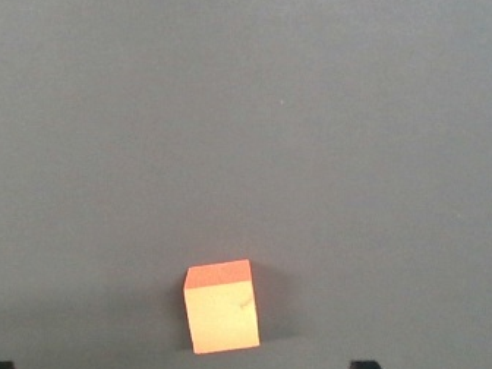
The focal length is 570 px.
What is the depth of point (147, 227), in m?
0.555
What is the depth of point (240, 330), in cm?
50.7
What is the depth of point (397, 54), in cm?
51.9
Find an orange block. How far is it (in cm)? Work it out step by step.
Position in the image: (220, 289)
Edge pixels: (215, 264), (226, 350)
Size in pixels = sqrt((226 - 215)**2 + (350 - 264)**2) = 87 px
Actual size ~ 8.0 cm
Depth = focal length * actual size / size in pixels = 570 * 8.0 / 87 = 52.4 cm
